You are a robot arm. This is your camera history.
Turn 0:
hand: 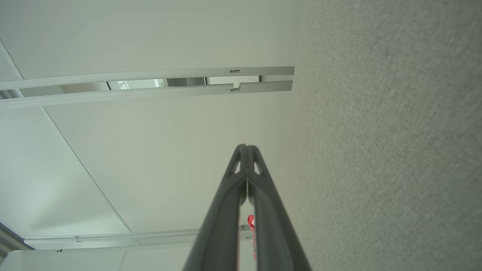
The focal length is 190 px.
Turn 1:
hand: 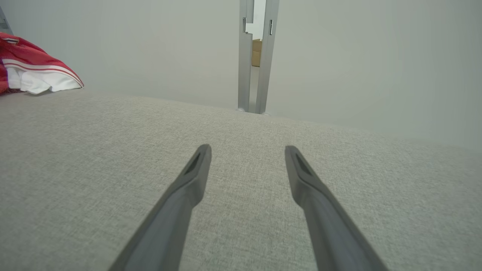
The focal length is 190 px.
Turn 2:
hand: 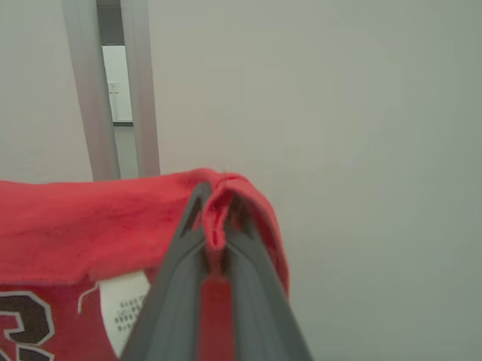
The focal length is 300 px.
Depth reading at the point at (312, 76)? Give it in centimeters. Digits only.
39.5
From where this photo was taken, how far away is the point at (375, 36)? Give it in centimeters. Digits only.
38.2
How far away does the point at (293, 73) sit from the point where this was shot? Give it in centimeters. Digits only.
39.1
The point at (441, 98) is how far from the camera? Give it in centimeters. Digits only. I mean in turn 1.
47.1
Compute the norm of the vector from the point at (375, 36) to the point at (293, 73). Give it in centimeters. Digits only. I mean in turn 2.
10.7
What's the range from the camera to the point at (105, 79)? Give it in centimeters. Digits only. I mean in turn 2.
39.1
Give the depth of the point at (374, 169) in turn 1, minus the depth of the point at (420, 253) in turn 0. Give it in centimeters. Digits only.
6.2
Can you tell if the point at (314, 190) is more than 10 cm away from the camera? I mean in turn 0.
yes
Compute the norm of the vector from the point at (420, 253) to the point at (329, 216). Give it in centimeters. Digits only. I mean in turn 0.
12.5
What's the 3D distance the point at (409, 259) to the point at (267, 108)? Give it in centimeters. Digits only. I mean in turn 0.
67.7
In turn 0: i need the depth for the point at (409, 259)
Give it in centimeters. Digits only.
13.8
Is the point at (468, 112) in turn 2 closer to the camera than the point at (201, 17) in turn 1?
yes
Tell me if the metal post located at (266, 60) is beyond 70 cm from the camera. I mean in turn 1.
no
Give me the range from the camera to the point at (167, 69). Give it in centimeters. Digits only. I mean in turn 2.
37.7
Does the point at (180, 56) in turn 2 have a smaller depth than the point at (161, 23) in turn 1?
yes
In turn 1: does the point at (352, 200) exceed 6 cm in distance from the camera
yes
